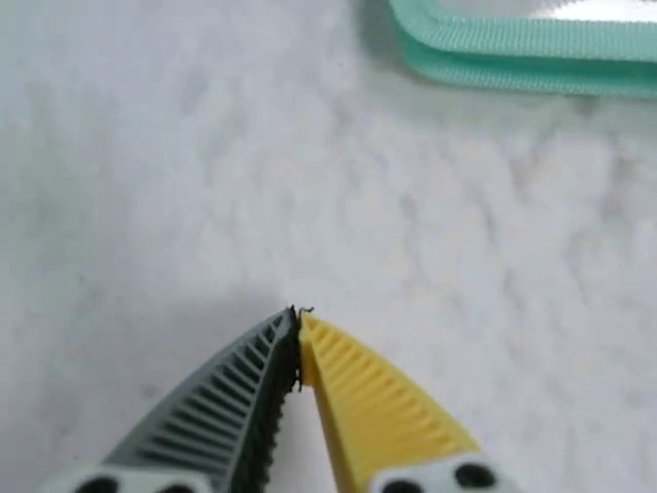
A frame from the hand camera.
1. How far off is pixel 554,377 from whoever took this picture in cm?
Its depth is about 14.6 centimetres.
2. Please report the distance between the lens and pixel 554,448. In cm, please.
It's 14.4 centimetres away.
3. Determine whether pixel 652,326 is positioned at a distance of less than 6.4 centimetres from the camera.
No
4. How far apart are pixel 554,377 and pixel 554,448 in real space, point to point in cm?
Straight line: 2.1 centimetres.
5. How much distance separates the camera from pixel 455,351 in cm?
It's 14.9 centimetres away.
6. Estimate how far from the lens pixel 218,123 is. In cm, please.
Looks like 17.0 centimetres.
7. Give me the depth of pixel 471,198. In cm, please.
I'd estimate 15.6 centimetres.
